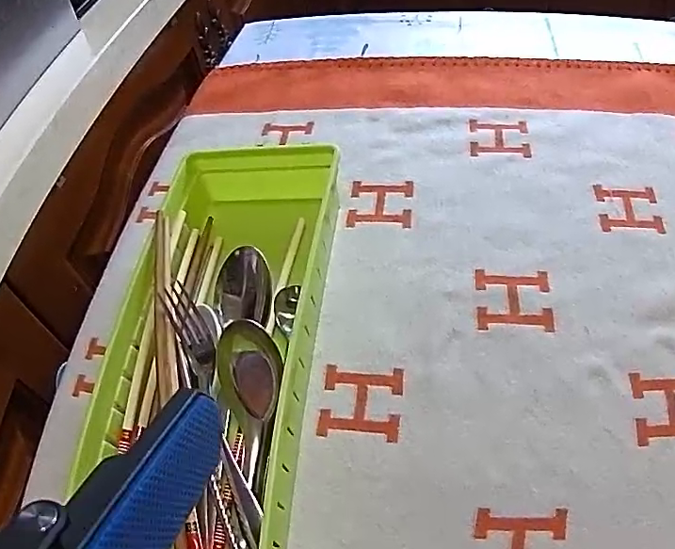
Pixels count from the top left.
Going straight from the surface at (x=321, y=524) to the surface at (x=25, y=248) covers 296mm.
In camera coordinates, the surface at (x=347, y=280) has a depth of 374mm.
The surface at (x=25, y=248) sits 401mm from the camera.
